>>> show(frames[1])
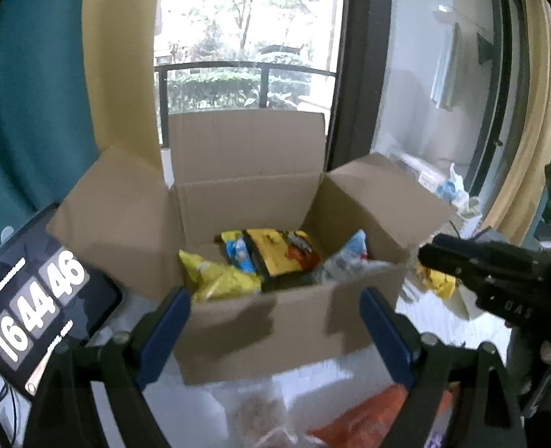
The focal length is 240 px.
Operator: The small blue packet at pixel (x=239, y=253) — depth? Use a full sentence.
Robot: The image puts the small blue packet at pixel (x=239, y=253) at a depth of 357 mm.
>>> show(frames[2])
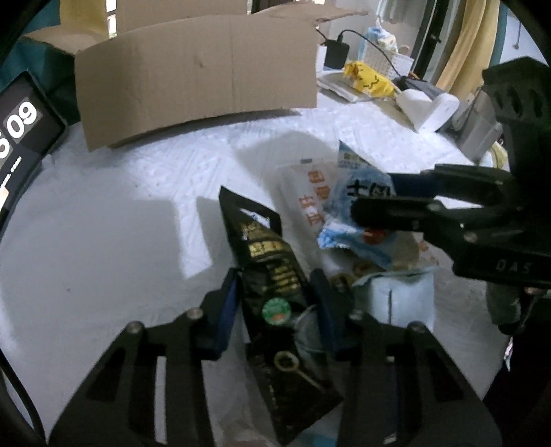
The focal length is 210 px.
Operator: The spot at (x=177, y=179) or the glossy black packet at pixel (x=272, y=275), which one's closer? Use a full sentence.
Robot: For the glossy black packet at pixel (x=272, y=275) versus the spot at (x=177, y=179), closer to the camera is the glossy black packet at pixel (x=272, y=275).
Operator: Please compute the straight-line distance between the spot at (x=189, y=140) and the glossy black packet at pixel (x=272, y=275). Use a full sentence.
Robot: distance from the spot at (x=189, y=140) to the glossy black packet at pixel (x=272, y=275) is roughly 174 mm
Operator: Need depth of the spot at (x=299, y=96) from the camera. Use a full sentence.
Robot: From the look of it, the spot at (x=299, y=96) is 212 mm from the camera.
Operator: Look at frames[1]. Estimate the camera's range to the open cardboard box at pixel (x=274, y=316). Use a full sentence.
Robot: The camera sees the open cardboard box at pixel (x=274, y=316) at a depth of 194 mm.
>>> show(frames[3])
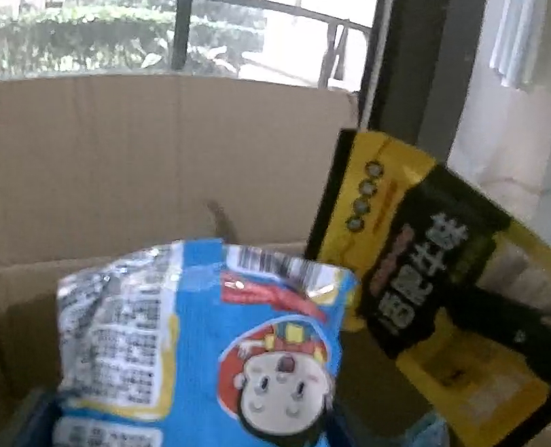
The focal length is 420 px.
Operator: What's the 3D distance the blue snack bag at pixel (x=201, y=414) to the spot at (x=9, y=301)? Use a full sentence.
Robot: The distance of the blue snack bag at pixel (x=201, y=414) from the spot at (x=9, y=301) is about 200 mm.
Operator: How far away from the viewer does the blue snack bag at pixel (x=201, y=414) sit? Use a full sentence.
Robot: The camera depth at the blue snack bag at pixel (x=201, y=414) is 83 mm.
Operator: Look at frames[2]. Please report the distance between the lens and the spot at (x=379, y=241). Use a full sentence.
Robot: The spot at (x=379, y=241) has a depth from the camera of 113 mm.
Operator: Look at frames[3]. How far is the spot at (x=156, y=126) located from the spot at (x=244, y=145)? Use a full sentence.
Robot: The distance from the spot at (x=156, y=126) to the spot at (x=244, y=145) is 59 mm.
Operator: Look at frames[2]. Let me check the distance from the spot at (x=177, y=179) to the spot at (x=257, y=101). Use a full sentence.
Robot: The spot at (x=257, y=101) lies at a distance from the spot at (x=177, y=179) of about 116 mm.
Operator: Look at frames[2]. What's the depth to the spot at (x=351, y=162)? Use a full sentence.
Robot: The z-distance from the camera to the spot at (x=351, y=162) is 122 mm.
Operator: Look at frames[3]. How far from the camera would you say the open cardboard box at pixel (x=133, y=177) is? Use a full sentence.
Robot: The open cardboard box at pixel (x=133, y=177) appears at a camera distance of 237 mm.
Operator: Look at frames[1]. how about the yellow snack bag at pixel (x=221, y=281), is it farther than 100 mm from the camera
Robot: yes
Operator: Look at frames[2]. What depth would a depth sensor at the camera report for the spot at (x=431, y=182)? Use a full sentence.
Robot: In camera coordinates, the spot at (x=431, y=182) has a depth of 113 mm.
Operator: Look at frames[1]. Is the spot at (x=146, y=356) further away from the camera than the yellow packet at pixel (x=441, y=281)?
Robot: no
